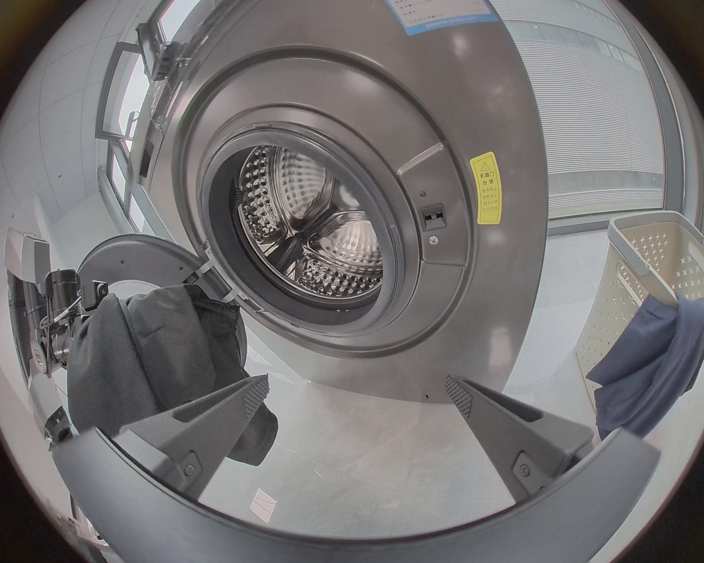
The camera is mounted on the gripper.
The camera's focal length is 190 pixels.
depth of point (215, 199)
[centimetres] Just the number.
23.2
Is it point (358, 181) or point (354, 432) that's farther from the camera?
point (354, 432)
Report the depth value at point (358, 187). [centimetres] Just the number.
15.3
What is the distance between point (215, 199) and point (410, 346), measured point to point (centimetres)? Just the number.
36.6
